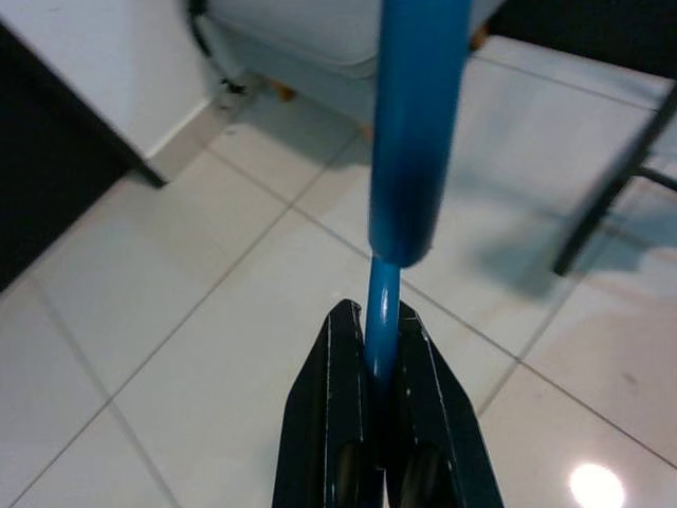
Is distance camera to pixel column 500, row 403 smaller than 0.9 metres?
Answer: yes
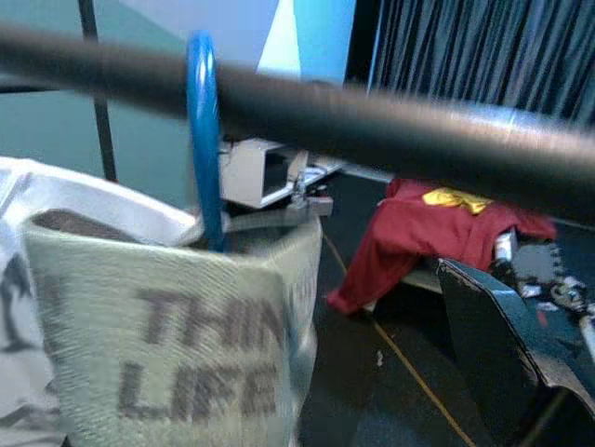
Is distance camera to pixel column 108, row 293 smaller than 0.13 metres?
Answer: yes
